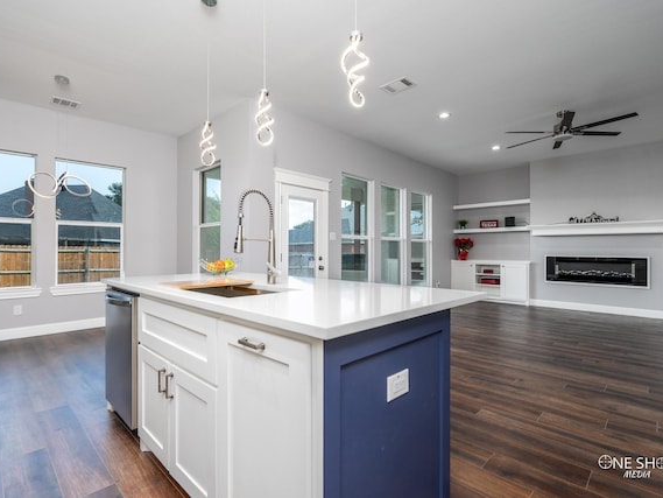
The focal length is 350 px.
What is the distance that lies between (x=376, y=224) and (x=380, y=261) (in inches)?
26.1

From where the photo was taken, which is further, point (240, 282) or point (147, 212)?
point (147, 212)

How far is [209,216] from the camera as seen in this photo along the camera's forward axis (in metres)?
5.08

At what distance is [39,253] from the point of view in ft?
14.0

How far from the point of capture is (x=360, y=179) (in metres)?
5.81

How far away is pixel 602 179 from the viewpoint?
641cm

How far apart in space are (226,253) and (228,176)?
3.25 feet

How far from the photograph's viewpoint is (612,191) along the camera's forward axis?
20.8 ft

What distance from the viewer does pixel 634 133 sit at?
5458 millimetres

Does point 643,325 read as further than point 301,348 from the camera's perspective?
Yes

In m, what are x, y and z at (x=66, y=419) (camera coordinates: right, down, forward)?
(-1.73, 1.11, 2.21)

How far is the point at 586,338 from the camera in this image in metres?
4.40

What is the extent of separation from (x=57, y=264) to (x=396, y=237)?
17.5 feet

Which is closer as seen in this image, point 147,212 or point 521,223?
point 147,212

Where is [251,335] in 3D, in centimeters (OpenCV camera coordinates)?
(-27, 29, 115)

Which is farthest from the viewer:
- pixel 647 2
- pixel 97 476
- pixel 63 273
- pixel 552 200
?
pixel 552 200

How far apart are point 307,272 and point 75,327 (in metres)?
3.23

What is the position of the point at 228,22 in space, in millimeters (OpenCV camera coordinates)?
(-826, -1813, 2749)

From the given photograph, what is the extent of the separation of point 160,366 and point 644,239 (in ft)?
24.7

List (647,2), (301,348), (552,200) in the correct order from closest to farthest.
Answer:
(301,348) < (647,2) < (552,200)

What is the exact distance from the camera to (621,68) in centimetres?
354

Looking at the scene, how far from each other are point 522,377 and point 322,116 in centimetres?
377

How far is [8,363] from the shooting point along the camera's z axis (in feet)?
10.6
